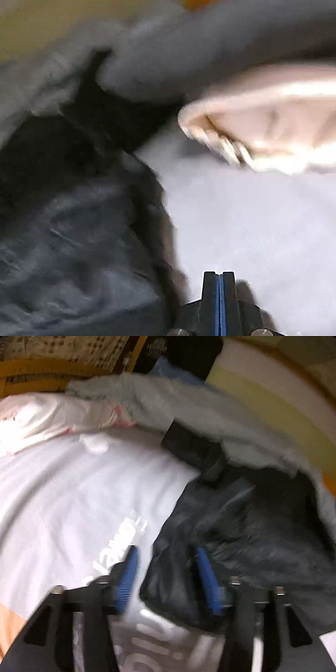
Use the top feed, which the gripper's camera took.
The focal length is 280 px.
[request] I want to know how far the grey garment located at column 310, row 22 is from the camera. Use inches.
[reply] I'd say 5.1 in.
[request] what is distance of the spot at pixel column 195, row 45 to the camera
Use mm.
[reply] Maybe 175 mm.
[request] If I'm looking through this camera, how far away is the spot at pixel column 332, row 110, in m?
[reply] 0.166 m, roughly.
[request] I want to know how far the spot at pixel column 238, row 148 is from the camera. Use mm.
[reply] Roughly 206 mm from the viewpoint.
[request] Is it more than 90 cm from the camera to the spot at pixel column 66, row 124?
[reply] No.
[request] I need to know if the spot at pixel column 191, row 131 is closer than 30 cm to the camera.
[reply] Yes.
